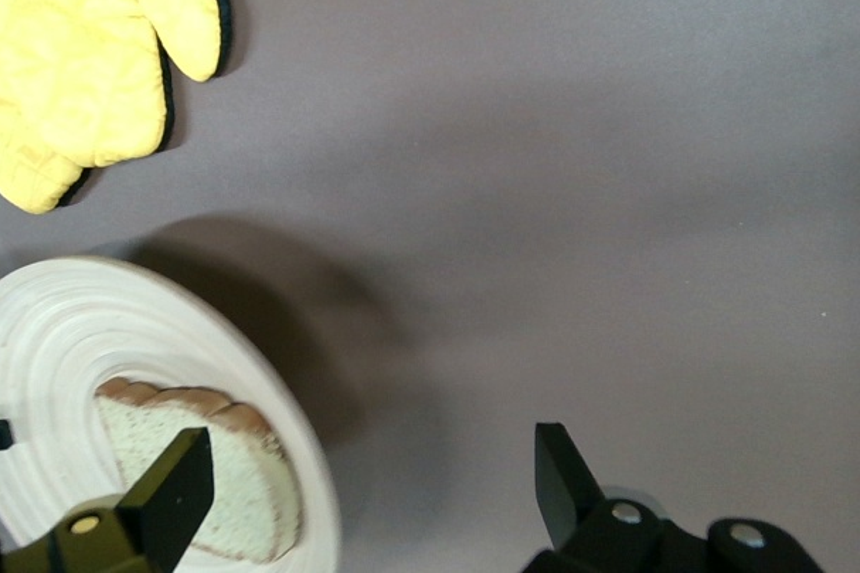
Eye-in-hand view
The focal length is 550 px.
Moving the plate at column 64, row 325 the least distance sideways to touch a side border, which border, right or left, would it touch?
left
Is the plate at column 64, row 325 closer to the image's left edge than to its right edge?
yes
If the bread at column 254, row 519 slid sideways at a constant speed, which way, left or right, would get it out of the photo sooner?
left
